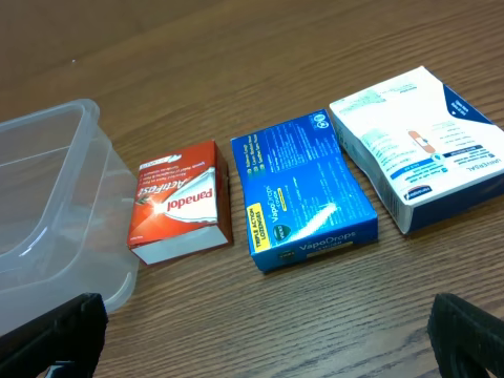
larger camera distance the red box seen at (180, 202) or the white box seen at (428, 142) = red box
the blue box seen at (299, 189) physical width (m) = 0.074
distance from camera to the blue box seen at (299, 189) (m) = 0.228
